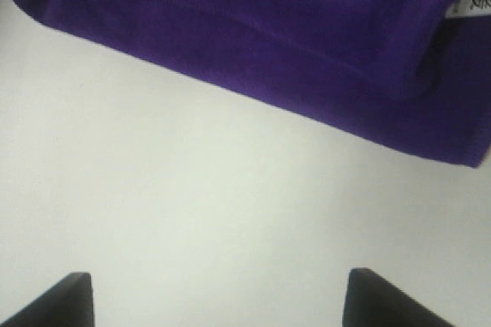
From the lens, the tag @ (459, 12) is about 7.7 inches away.
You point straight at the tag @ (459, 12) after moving 4.4 inches right and 3.1 inches up.
